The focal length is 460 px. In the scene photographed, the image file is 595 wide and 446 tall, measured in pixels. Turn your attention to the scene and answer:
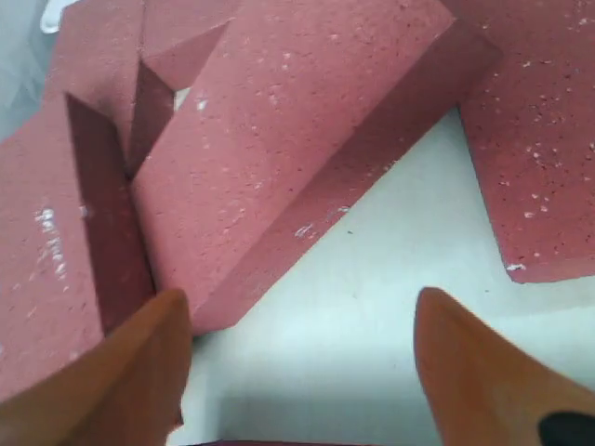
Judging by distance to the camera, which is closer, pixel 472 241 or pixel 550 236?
pixel 550 236

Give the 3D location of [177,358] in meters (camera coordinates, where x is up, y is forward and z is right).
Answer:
(-0.037, 0.108, -0.028)

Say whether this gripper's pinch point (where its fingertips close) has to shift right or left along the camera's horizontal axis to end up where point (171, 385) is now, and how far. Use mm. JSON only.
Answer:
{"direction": "left", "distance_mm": 30}

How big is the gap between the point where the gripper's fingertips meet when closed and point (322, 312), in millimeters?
187

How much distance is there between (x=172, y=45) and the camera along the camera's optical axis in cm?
38.9

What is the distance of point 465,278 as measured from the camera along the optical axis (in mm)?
270

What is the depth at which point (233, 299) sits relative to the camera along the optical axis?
290 mm

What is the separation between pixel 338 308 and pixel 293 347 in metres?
0.04

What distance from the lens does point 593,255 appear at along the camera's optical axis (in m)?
0.20

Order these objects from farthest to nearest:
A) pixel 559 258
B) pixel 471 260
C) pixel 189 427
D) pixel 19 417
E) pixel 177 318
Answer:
pixel 189 427 > pixel 471 260 > pixel 559 258 > pixel 177 318 > pixel 19 417

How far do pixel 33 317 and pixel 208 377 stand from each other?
0.394 ft

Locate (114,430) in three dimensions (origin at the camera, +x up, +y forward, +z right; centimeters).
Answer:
(-3.7, 7.5, -3.0)

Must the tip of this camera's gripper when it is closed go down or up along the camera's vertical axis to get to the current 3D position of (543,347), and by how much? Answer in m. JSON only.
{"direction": "down", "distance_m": 0.044}

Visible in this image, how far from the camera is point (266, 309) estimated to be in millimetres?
320

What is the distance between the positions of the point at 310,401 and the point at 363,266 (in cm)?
9.0

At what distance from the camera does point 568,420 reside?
62 millimetres

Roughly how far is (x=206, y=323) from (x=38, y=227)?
0.12 meters

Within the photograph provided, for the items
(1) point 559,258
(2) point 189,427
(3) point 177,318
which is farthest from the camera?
(2) point 189,427

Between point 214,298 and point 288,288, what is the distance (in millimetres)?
64

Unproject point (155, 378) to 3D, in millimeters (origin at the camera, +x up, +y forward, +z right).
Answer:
(-36, 95, -29)

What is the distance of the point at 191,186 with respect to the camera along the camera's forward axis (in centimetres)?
28.4

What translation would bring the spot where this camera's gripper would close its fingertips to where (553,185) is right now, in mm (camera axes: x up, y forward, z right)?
(40, 92, 116)

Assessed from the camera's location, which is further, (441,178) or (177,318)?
(441,178)

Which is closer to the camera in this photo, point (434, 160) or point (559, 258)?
point (559, 258)

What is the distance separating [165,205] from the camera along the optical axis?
0.30 m

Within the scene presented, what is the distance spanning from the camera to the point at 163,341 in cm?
9.8

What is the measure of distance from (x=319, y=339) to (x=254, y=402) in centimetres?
6.0
